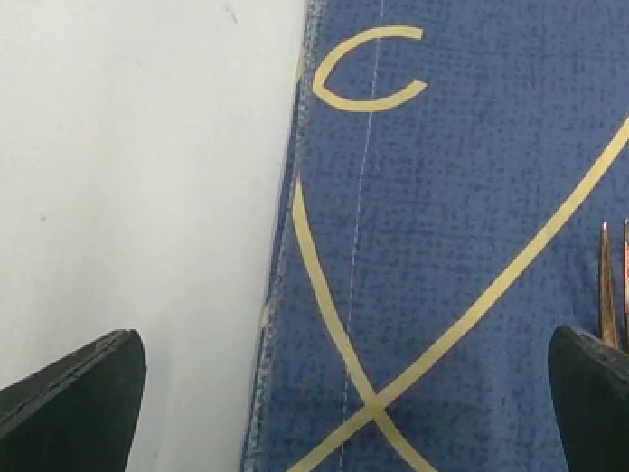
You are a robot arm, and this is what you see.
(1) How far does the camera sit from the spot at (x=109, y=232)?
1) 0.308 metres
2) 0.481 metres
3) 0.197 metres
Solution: 3)
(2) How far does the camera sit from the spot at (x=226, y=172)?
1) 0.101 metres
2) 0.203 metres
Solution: 2)
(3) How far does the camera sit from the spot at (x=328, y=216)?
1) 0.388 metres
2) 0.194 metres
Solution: 2)
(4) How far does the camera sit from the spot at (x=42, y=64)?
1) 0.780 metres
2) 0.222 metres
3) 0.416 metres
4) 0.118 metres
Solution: 2)
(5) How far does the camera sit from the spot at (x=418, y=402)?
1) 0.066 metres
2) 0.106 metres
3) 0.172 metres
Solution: 3)
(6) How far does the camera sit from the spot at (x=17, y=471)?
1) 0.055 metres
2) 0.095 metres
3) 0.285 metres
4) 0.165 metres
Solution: 2)
